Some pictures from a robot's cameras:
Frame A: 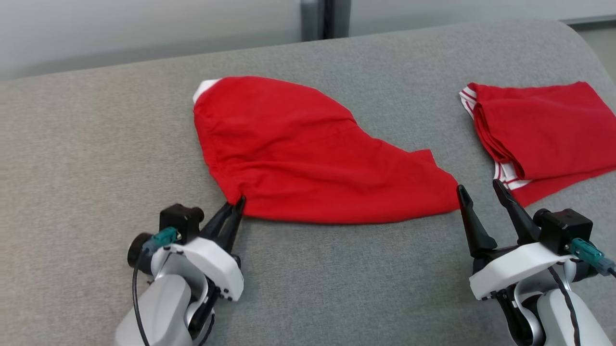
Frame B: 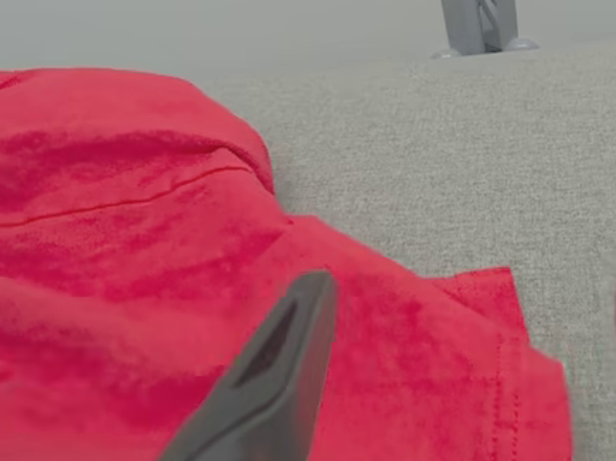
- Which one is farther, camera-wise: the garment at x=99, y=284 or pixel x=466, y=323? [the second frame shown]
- the garment at x=99, y=284
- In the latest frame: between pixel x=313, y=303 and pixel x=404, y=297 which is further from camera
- pixel x=404, y=297
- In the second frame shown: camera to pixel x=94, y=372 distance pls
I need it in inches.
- about 9.0 inches
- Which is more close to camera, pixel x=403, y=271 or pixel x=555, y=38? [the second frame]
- pixel x=403, y=271
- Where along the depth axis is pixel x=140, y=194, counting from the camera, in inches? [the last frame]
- about 11.0 inches
